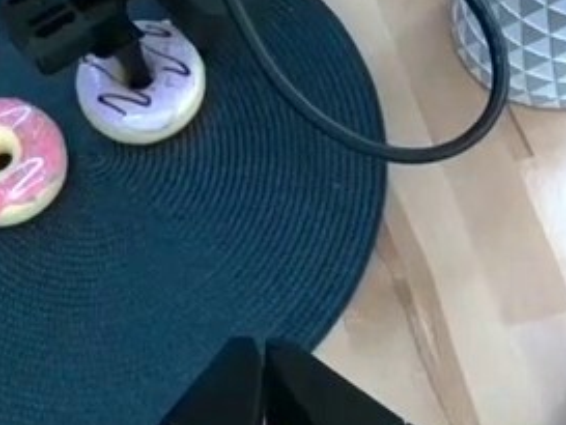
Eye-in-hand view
distance camera to the purple-white donut located at (x=150, y=98) - 416 millimeters
pixel (x=421, y=210) observed depth - 425 millimeters
pixel (x=129, y=345) camera range - 386 millimeters
camera range to pixel (x=382, y=423) - 75 millimeters
line length the purple-white donut located at (x=150, y=98) to pixel (x=36, y=166) - 81 millimeters
pixel (x=36, y=166) observed depth - 400 millimeters
depth to pixel (x=332, y=106) - 446 millimeters
